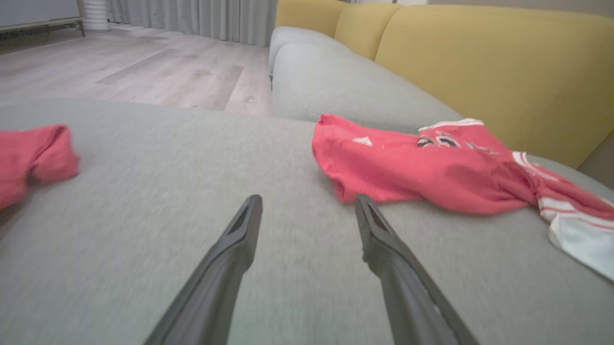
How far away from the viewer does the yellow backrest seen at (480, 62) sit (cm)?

73.4 centimetres

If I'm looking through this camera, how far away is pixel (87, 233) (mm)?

141 millimetres

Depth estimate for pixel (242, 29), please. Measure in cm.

304.3 centimetres

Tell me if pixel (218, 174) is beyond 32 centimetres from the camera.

nope

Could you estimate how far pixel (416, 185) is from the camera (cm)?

20.4 centimetres

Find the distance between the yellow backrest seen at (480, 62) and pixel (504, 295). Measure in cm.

85.5 centimetres

